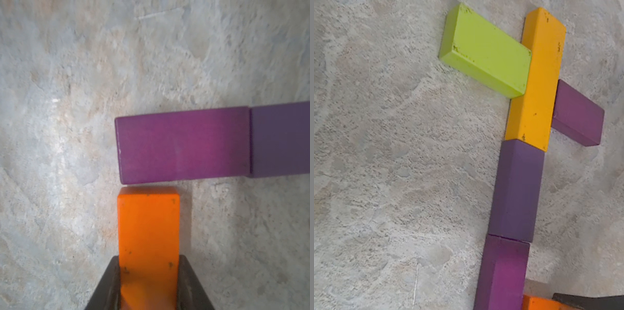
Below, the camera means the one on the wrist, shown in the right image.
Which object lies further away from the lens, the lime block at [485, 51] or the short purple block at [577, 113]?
short purple block
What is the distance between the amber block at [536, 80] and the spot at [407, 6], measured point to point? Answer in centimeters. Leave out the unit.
9.5
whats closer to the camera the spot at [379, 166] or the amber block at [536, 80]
spot at [379, 166]
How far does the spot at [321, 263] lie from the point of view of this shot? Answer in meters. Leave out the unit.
0.151
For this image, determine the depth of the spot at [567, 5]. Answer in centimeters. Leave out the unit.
27.4
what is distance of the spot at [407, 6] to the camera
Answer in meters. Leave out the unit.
0.189
